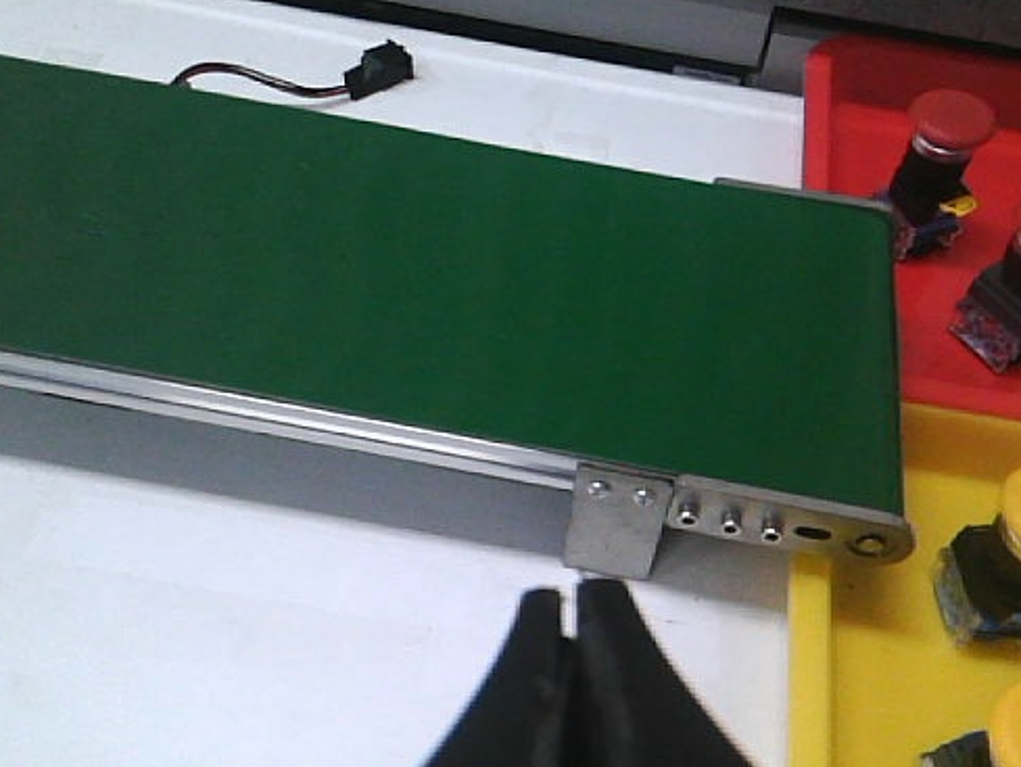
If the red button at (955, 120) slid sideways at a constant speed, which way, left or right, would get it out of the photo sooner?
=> Right.
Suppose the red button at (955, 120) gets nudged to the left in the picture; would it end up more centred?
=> Yes.
